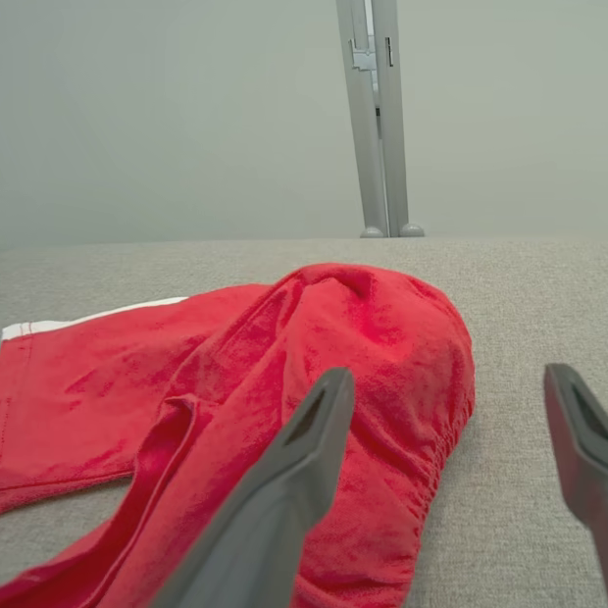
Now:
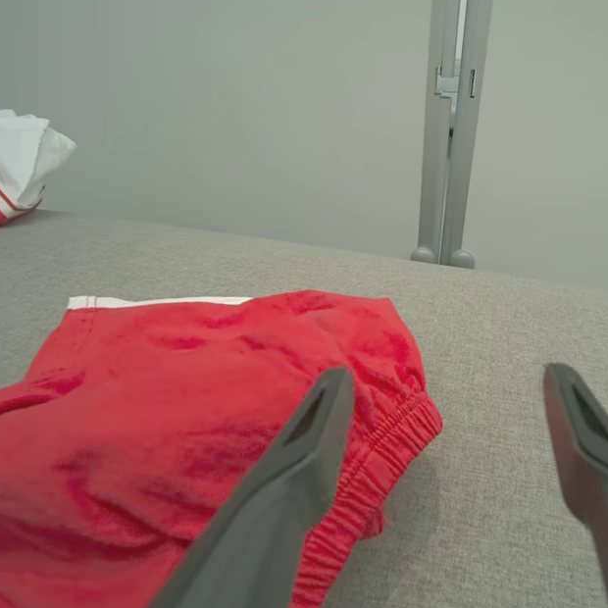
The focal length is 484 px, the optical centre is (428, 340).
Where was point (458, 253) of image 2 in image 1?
[407, 227]
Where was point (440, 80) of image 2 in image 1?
[356, 55]
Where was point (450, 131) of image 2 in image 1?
[377, 110]
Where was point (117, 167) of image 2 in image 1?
[43, 196]
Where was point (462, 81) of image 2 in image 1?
[379, 55]
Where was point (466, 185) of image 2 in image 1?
[402, 158]
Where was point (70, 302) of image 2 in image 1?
[4, 333]
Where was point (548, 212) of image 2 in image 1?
[488, 171]
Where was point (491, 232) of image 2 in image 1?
[436, 201]
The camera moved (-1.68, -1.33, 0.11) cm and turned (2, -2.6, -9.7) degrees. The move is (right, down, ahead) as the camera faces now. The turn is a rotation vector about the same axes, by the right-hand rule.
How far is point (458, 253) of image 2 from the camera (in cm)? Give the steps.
In image 1: (407, 227)
Lens distortion: small
Without the rotation = (407, 227) rotated by (-2, 2.6, 9.7) degrees = (447, 245)
Disparity in x = 447 - 458 = -11 px
Pixels from centre = 447 - 428 = 19 px
Depth = (focal length * move right - pixels from centre * move ahead) / disparity = (484 * (-1.68) - 19 * 0.11) / (-11) = (-813.12 - 2.09) / (-11) = -815.21 / (-11) = 74.1 cm
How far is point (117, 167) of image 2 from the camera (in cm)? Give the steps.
In image 1: (43, 196)
Lens distortion: too large to triangulate
Estimated depth: about 73.4 cm
